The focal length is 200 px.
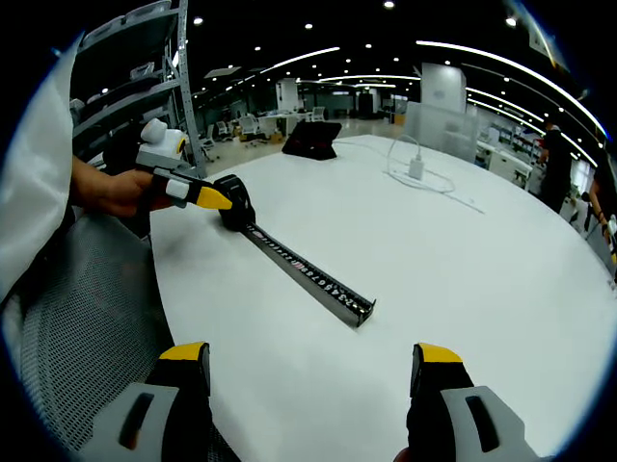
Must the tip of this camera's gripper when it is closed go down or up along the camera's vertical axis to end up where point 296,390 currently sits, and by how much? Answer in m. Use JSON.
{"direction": "down", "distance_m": 0.057}

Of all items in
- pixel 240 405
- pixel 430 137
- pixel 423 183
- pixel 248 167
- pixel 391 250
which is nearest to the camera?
pixel 240 405

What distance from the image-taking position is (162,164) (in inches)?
8.46

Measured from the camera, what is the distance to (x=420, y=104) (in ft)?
2.794

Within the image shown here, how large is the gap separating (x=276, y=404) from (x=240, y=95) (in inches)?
253.50

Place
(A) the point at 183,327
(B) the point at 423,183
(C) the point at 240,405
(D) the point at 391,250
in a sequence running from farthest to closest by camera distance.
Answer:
(B) the point at 423,183, (D) the point at 391,250, (A) the point at 183,327, (C) the point at 240,405

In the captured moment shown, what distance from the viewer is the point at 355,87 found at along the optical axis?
449.9 centimetres

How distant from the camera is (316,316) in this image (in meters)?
0.192

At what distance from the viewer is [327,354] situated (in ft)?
0.528

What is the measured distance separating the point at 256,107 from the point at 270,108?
1.343 feet

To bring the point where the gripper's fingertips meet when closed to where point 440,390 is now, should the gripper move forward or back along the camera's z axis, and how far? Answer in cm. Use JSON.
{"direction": "back", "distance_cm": 7.5}

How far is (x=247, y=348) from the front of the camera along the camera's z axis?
0.165m

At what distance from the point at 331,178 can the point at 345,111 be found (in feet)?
19.061

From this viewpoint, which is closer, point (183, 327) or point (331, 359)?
point (331, 359)

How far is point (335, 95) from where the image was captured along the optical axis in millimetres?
4690

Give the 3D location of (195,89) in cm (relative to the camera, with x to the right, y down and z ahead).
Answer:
(-308.5, -411.0, 357.2)

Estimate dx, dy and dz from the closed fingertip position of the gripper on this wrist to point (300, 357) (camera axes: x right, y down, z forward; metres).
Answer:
(-0.014, 0.037, 0.034)

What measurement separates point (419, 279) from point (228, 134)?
5417mm

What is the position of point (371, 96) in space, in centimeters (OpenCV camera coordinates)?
(171.1, -422.3, 451.5)

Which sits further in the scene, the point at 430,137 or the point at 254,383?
the point at 430,137

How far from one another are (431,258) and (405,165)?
0.408 meters

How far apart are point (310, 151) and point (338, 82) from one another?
5940 mm

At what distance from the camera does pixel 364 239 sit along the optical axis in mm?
280

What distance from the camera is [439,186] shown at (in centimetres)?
42.5

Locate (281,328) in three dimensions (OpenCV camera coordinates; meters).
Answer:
(-0.029, 0.081, 0.183)

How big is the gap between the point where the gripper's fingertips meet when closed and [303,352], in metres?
0.052

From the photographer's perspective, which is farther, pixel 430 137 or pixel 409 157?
pixel 430 137
